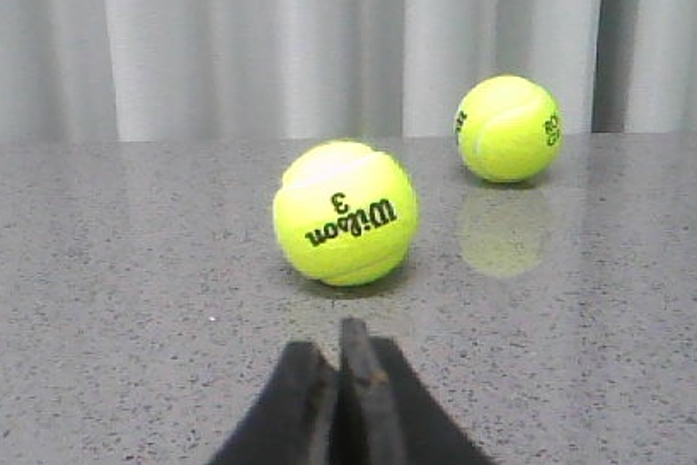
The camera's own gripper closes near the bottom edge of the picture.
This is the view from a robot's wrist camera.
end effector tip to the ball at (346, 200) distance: 246 mm
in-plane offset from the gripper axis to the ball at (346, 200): right by 9 mm / down by 51 mm
